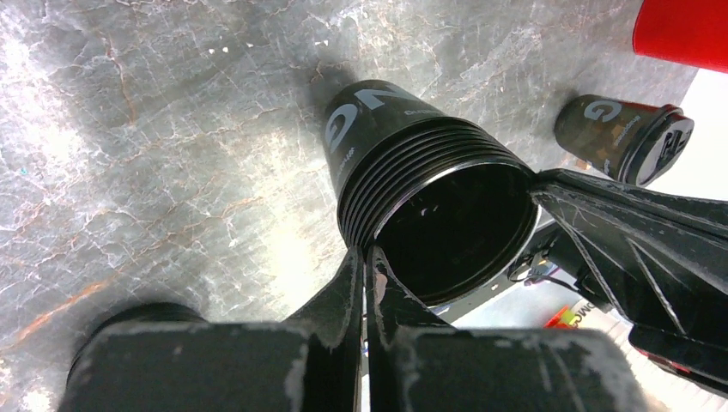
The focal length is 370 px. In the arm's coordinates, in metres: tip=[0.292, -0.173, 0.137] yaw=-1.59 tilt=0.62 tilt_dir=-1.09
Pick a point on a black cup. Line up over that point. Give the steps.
Black cup: pixel (627, 136)
Where the gripper would land: (260, 142)
Gap right in the image ≈ 0.325 m
Gap up in the image ≈ -0.044 m
Image right, in the arm's axes = (cos(yaw), sin(yaw)) = (cos(-1.59), sin(-1.59)) = (-0.019, -1.000)
Image up, in the arm's axes = (-sin(yaw), cos(yaw)) = (1.000, -0.019)
Move = gap right * image right + gap up * image up = 0.325 * (-0.019, -1.000) + (-0.044) * (1.000, -0.019) = (-0.050, -0.324) m
Goal = tip + move = (0.292, -0.173) + (-0.050, -0.324) = (0.242, -0.497) m
Length of the move = sqrt((-0.050)^2 + (-0.324)^2) = 0.328 m
Lined up before the move (within 0.02 m)? 0.328 >= 0.02, so no
